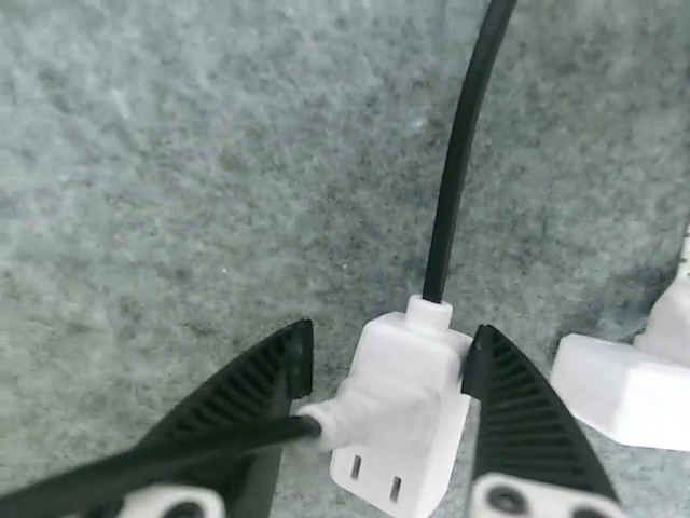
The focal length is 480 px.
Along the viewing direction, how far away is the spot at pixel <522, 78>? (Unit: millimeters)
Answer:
124 mm
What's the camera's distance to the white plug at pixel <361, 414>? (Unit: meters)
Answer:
0.104 m
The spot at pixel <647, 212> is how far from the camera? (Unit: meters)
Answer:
0.138 m
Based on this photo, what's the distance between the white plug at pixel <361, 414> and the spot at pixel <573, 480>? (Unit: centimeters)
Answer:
4.3 cm
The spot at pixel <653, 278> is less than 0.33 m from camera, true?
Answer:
Yes
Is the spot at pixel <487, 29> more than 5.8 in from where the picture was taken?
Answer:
No
